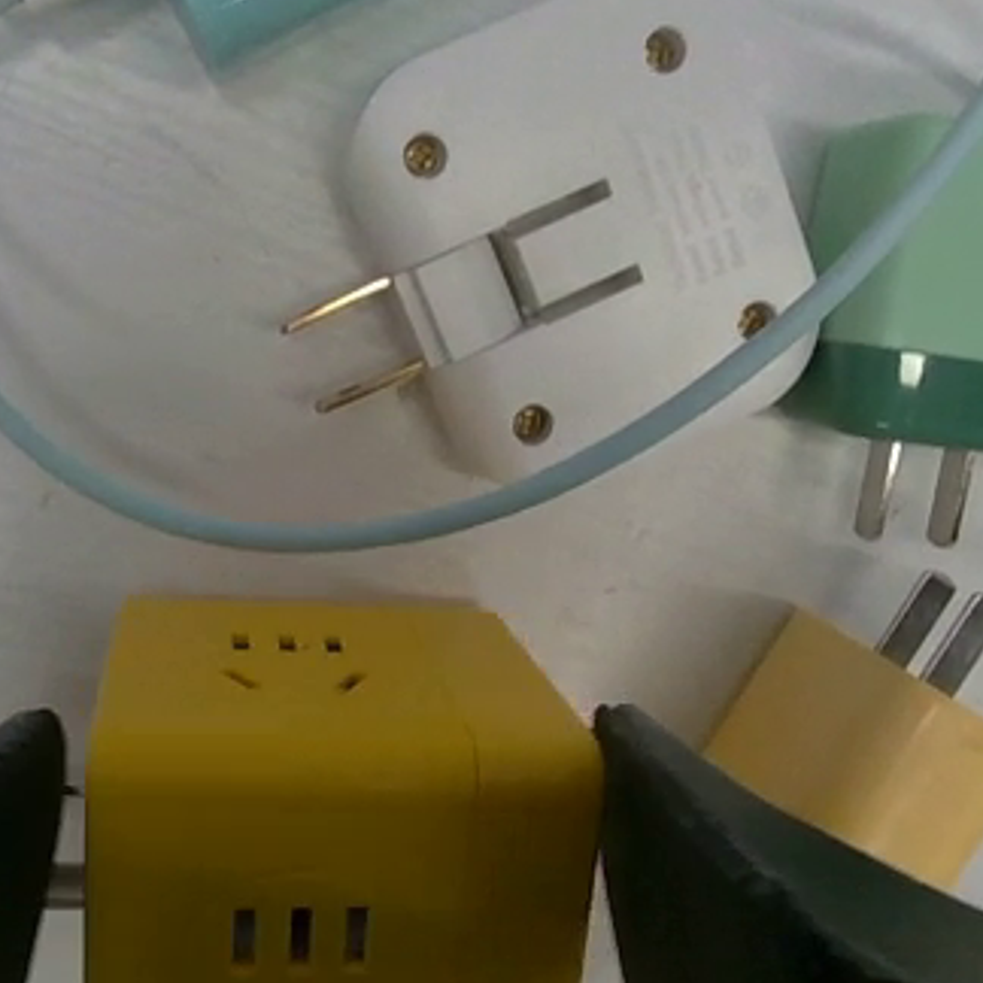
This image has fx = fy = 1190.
[request] If this photo were cut into a left photo and a right photo, which one, left or right, would the green charger mostly fit into?
[reply] Right
[request] A tool is carried from the green charger straight over to the yellow cube socket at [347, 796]. Does it head right or left in the picture?
[reply] Left
